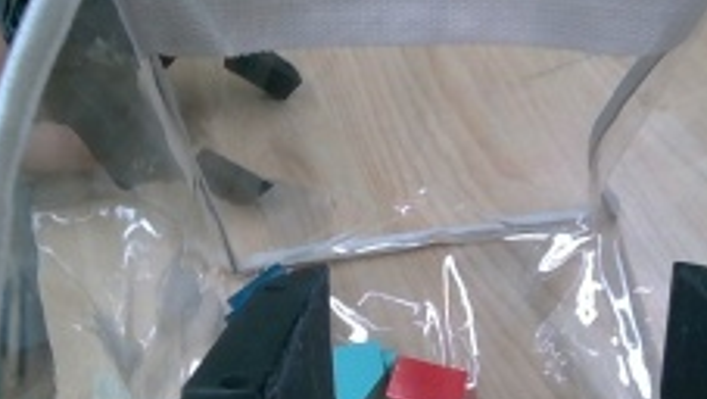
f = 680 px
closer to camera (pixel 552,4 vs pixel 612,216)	Pixel 552,4
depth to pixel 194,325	13.3 inches
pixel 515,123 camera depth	15.3 inches
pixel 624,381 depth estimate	11.5 inches
